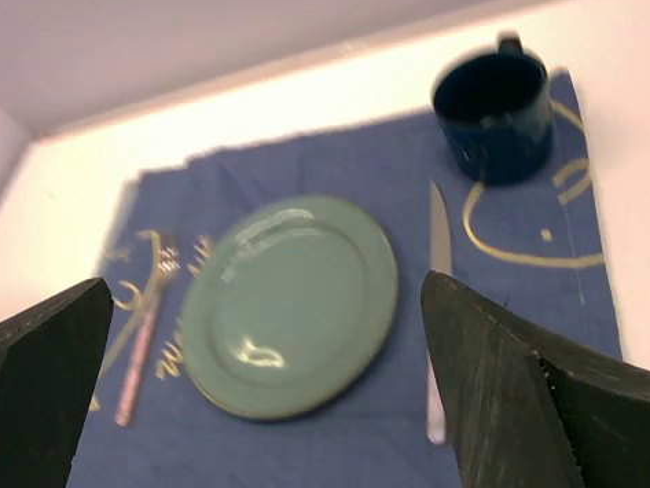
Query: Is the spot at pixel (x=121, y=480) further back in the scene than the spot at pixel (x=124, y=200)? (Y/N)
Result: N
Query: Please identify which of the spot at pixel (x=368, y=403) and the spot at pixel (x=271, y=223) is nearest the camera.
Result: The spot at pixel (x=368, y=403)
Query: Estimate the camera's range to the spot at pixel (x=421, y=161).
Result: 52.6 cm
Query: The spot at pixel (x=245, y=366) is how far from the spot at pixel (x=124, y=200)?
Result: 33.9 cm
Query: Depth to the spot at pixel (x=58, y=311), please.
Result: 11.2 cm
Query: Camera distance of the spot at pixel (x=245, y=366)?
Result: 48.4 cm
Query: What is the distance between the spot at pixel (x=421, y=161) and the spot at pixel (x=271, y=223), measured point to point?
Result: 16.0 cm
